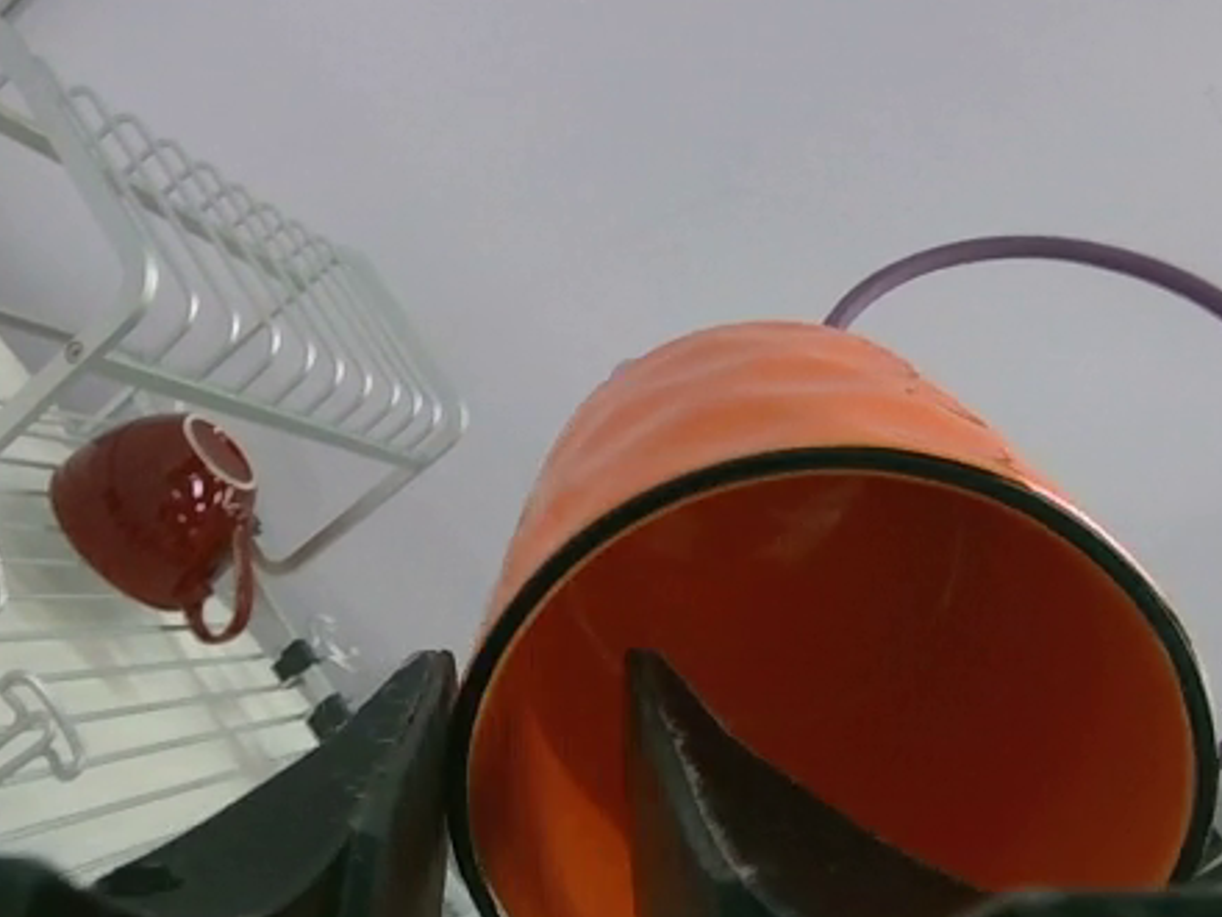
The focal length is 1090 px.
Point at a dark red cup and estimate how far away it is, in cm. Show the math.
Position in the image: (154, 501)
Edge pixels: (98, 440), (252, 594)
Apparent size = sqrt((252 - 98)**2 + (594 - 440)**2) = 218 px
Actual size ~ 12.0 cm
Distance = focal length * actual size / apparent size = 1090 * 12.0 / 218 = 60.0 cm
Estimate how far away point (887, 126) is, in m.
0.709
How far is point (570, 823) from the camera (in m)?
0.162
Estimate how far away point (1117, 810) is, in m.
0.139
